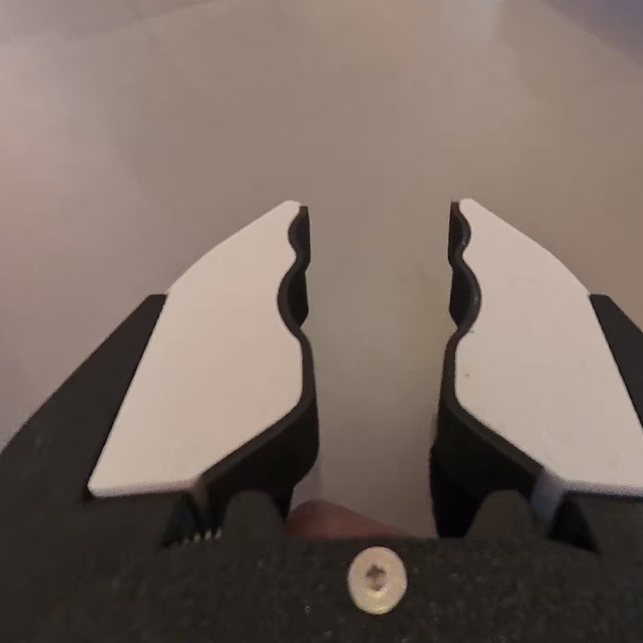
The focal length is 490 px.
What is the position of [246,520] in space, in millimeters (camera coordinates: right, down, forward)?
(-8, 22, 63)

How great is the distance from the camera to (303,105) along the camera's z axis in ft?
0.900

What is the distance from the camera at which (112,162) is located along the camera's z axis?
26.4cm

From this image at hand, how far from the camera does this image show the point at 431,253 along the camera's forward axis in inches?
8.62

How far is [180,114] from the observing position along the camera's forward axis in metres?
0.278

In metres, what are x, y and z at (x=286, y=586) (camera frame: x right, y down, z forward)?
(-0.003, 0.025, 0.054)

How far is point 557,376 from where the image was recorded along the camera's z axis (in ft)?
0.244

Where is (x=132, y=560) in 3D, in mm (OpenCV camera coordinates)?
(-20, 25, 63)

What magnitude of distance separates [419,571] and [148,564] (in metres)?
0.028

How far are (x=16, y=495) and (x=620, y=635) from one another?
6.9 cm

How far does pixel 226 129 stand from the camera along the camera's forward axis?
0.885ft

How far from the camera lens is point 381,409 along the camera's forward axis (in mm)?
190

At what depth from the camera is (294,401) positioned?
0.249 ft

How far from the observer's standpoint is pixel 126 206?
24.8 cm
